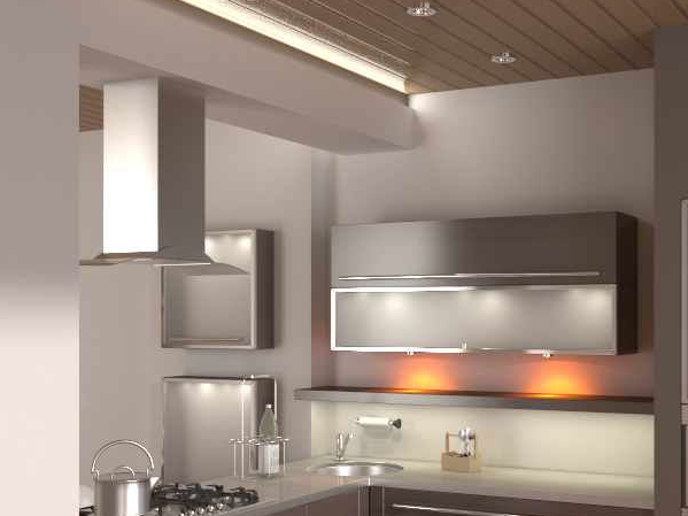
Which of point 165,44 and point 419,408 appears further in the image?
point 419,408

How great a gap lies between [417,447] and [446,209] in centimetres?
117

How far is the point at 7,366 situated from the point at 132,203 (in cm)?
89

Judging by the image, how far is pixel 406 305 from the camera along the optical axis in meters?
4.66

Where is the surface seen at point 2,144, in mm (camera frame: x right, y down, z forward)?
(-940, -311, 2951)

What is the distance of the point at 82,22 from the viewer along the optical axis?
3222 mm

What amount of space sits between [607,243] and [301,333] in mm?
1688

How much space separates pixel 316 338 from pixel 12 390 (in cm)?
235

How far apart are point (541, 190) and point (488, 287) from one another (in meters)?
0.57

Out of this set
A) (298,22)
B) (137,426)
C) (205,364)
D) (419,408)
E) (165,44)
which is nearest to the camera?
(165,44)

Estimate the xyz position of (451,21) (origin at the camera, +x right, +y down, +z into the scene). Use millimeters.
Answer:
(402, -873, 3804)

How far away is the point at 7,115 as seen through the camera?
117 inches

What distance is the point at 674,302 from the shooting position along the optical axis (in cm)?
372

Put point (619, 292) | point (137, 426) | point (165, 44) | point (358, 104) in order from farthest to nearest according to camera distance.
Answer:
1. point (137, 426)
2. point (358, 104)
3. point (619, 292)
4. point (165, 44)

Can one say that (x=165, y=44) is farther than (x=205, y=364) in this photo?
No

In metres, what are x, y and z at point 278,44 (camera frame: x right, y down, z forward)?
(-0.25, -0.84, 4.14)

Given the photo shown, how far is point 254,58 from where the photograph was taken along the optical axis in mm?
3954

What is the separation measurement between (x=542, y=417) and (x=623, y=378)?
42cm

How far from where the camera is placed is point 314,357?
5.13 m

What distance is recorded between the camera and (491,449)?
186 inches

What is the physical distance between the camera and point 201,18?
3.74 m

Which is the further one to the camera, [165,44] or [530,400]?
[530,400]

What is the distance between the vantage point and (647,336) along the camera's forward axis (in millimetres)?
4360
